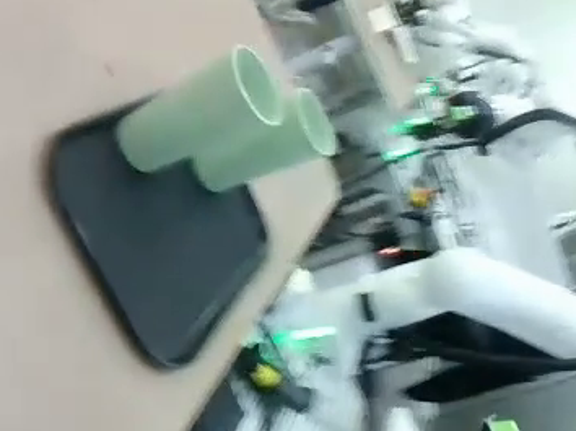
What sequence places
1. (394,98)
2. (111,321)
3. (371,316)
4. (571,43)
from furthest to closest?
(571,43) > (394,98) > (371,316) > (111,321)

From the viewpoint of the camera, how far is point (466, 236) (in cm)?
258.6

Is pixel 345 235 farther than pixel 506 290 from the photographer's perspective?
Yes

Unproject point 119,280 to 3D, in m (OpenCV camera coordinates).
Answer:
(-0.157, 0.059, 0.532)

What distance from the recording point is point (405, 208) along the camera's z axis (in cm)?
244.8

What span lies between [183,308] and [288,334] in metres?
0.489

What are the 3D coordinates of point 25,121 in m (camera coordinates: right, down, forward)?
(-0.234, -0.085, 0.486)

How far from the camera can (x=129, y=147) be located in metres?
0.598

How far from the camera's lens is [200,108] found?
55.3cm

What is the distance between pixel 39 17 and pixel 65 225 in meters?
0.224

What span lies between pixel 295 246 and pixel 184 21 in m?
0.387

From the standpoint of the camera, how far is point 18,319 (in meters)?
0.413

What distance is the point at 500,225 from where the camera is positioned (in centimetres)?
248.3

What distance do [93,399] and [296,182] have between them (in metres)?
0.635

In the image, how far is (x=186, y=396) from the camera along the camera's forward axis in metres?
0.562

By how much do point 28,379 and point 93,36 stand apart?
39.2 cm

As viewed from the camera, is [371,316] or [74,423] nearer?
[74,423]

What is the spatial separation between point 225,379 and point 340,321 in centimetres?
28.2

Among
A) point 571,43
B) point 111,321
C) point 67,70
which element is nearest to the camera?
point 111,321

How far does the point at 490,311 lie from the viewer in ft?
3.079

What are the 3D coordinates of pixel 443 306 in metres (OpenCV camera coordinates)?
(0.268, 0.157, 0.985)

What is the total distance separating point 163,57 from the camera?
74.7 cm

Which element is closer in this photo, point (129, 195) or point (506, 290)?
point (129, 195)
